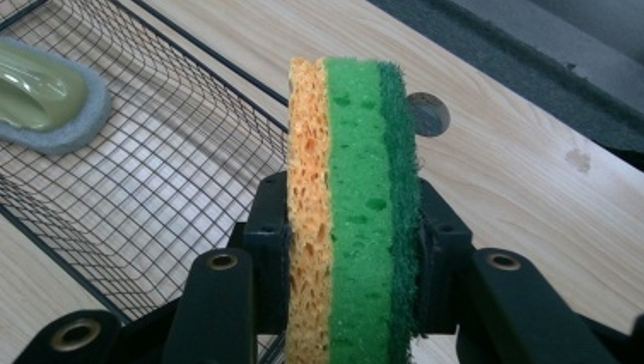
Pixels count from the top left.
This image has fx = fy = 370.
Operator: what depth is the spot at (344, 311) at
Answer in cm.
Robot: Approximately 7.3 centimeters.
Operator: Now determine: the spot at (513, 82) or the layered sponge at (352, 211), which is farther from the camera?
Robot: Looks like the spot at (513, 82).
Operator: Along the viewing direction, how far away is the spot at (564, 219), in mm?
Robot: That's 336 millimeters.
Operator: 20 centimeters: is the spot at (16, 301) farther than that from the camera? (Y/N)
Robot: Y
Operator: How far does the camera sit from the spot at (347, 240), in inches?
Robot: Approximately 2.9 inches.
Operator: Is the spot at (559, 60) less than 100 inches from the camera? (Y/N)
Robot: Y
